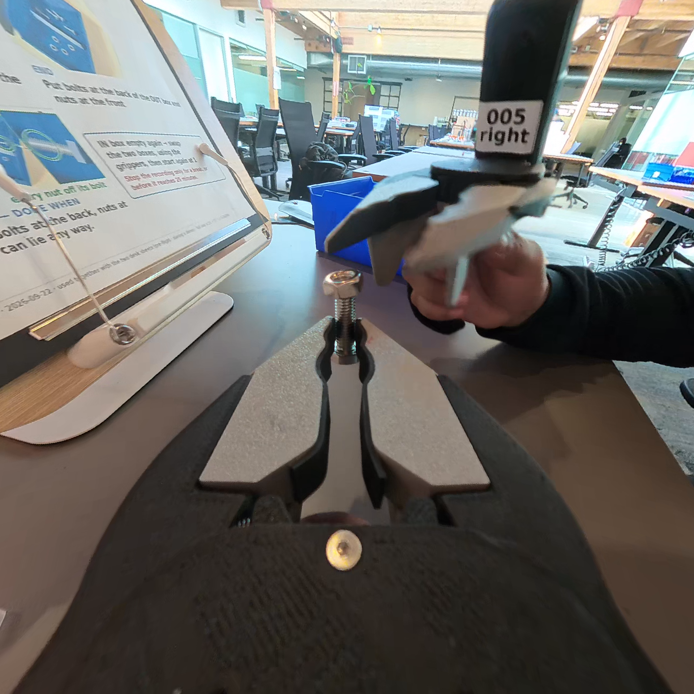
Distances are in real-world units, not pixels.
Pixel (229, 133) and pixel (458, 144) are 390.7 cm apart.
From the viewpoint of this photo, pixel (64, 161) is 16.5 cm away.
Comparing how far pixel (551, 527) and pixel (540, 345) are from the camera, the nearer is pixel (551, 527).
The real-world distance between pixel (181, 134) and pixel (162, 372) is approximately 21.0 cm.
The camera's distance to pixel (458, 144) is greater than its distance to pixel (162, 372) by 444.4 cm.
Between pixel (551, 527) and pixel (540, 345), the distance is 29.0 cm.
Pixel (229, 133) has a depth from the camera of 240.5 cm.
